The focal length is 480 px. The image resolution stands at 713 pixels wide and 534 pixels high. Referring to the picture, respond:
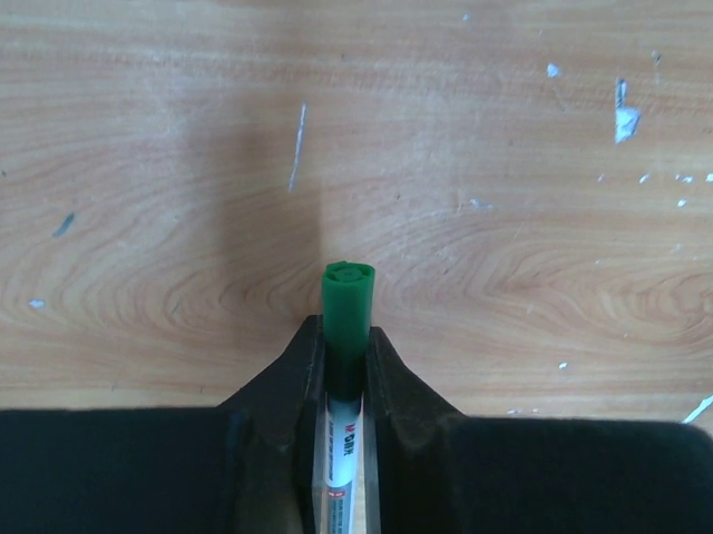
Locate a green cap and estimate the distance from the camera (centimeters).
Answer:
(348, 293), 11.5 centimeters

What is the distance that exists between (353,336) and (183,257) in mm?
53

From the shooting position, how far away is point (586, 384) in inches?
7.13

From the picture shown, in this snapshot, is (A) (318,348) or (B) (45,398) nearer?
(A) (318,348)

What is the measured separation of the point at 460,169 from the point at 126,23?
0.090 meters

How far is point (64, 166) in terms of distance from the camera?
0.117 metres

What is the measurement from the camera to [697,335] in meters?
0.180

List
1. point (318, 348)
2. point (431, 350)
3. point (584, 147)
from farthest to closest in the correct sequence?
1. point (431, 350)
2. point (584, 147)
3. point (318, 348)

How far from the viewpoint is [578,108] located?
0.134 m

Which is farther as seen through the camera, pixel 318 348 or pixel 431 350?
pixel 431 350

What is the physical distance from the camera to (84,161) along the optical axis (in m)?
0.118

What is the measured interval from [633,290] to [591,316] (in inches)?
0.65

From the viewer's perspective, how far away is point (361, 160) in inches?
5.10

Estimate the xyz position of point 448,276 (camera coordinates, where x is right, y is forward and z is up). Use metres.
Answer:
(0.028, 0.150, -0.003)

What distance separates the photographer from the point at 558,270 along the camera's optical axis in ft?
0.513

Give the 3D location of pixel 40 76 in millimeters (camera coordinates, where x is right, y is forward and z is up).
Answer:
(-72, 108, 44)

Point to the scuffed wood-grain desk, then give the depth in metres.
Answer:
[91,167], 0.119 metres

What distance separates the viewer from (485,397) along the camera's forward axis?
6.88 inches

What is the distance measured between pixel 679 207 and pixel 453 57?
91mm
